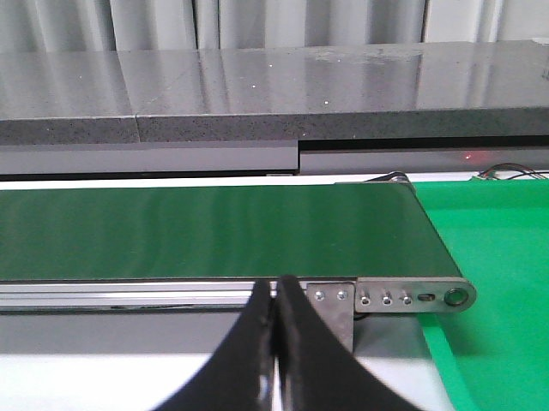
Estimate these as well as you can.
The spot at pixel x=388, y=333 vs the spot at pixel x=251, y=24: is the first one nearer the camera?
yes
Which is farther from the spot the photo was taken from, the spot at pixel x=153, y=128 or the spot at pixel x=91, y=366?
the spot at pixel x=153, y=128
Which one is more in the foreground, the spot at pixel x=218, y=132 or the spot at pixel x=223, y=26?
the spot at pixel x=218, y=132
